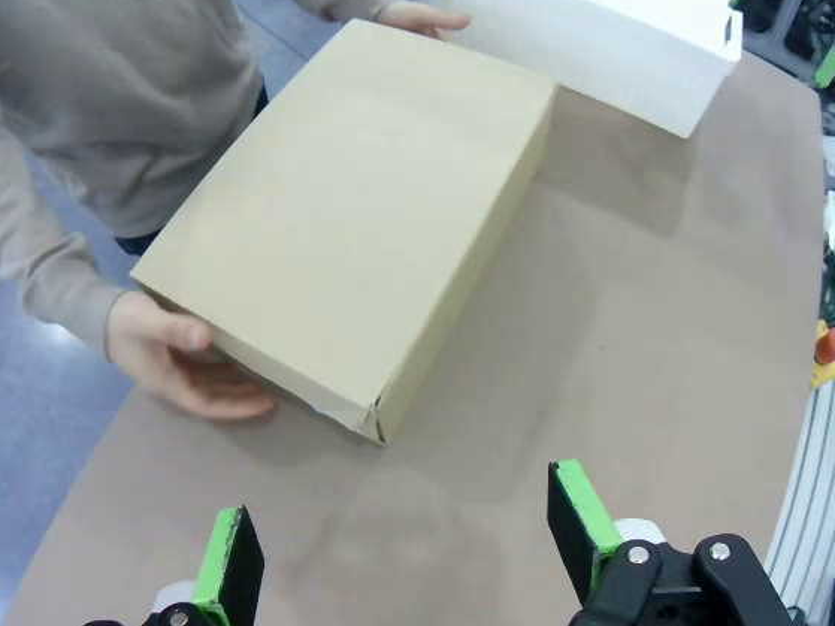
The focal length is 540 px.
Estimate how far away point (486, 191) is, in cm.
38.8
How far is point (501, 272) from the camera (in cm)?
49.3
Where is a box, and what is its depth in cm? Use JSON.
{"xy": [357, 211], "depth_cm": 38.8}
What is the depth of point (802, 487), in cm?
48.5
